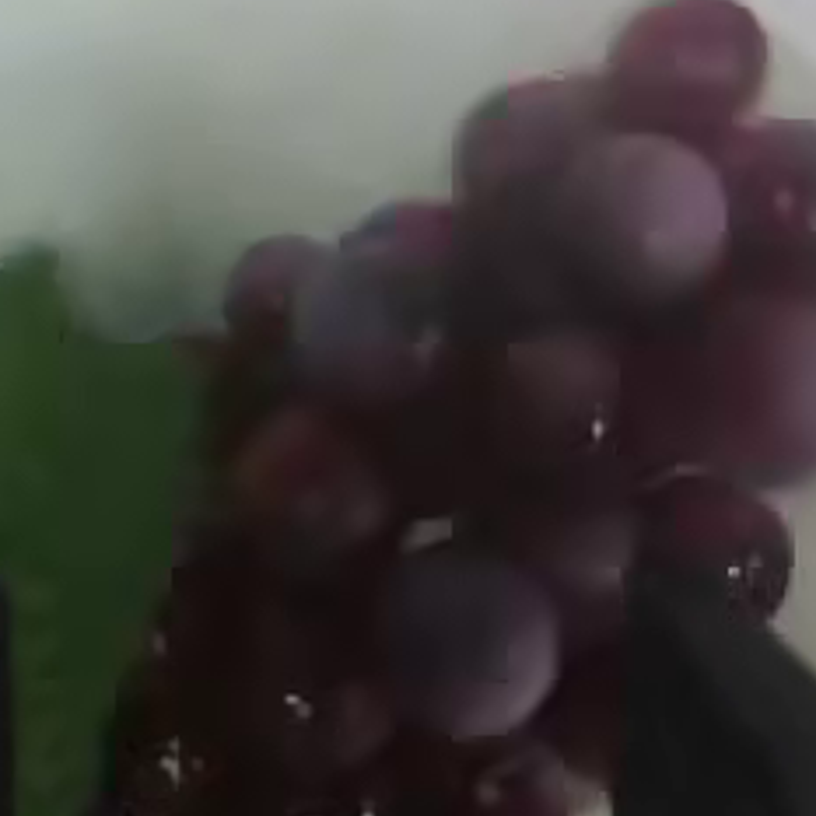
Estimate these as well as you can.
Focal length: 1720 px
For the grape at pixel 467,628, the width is 2cm.
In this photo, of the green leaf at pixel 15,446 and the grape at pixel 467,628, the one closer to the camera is the grape.
